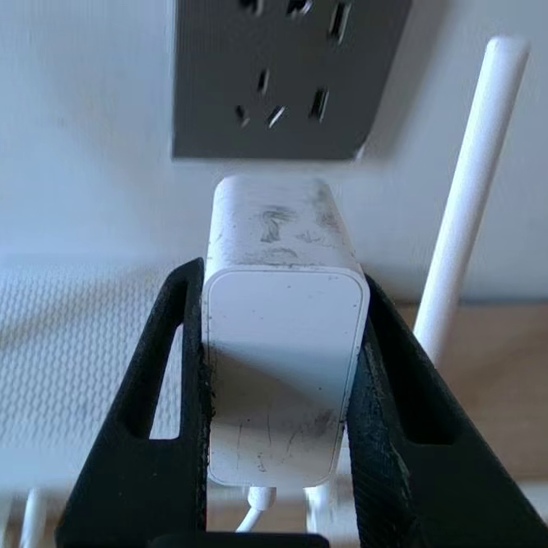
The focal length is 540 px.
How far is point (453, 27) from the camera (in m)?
0.22
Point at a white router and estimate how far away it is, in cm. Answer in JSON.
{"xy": [25, 370], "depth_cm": 25.1}
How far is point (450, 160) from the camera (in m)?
0.27
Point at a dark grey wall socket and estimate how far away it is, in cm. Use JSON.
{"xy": [285, 79], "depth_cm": 22.3}
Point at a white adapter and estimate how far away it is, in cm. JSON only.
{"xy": [282, 329], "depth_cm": 10.0}
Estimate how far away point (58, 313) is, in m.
0.27
